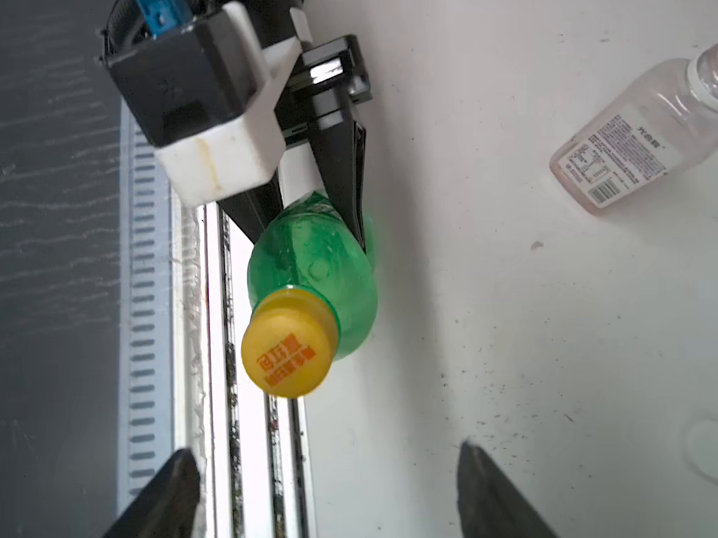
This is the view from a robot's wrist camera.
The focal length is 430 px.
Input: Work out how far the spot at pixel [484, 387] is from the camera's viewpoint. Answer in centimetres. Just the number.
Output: 35.9
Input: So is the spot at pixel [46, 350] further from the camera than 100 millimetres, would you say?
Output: yes
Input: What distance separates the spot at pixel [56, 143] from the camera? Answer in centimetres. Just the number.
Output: 35.3
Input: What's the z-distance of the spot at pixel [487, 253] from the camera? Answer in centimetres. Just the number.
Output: 38.0
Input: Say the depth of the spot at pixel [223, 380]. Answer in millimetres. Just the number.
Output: 338
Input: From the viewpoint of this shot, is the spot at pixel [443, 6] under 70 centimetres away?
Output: yes
